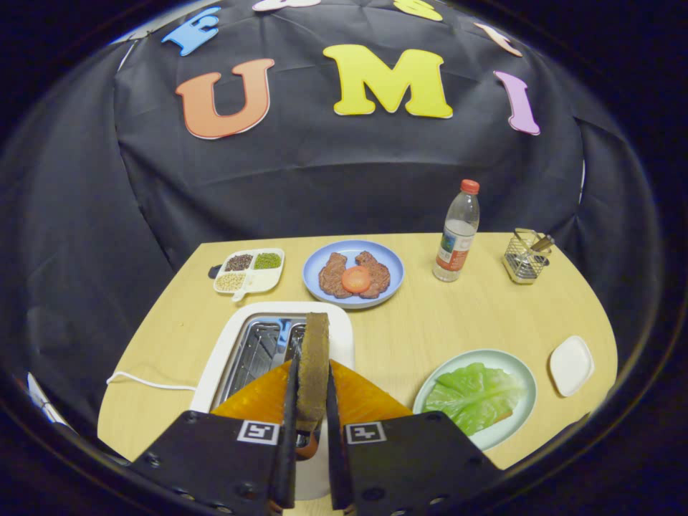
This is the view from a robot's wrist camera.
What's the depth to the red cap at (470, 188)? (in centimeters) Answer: It's roughly 33.7 centimeters from the lens.
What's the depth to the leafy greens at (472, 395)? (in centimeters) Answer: It's roughly 21.9 centimeters from the lens.
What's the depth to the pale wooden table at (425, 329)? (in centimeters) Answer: It's roughly 36.7 centimeters from the lens.
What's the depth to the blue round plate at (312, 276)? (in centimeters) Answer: It's roughly 47.4 centimeters from the lens.
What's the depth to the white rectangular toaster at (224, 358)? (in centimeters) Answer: It's roughly 15.2 centimeters from the lens.
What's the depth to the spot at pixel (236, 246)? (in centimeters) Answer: It's roughly 63.0 centimeters from the lens.
